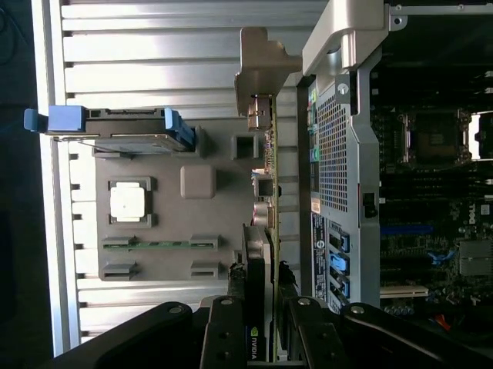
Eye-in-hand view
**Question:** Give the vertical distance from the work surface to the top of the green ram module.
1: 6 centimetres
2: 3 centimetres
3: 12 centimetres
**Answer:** 2

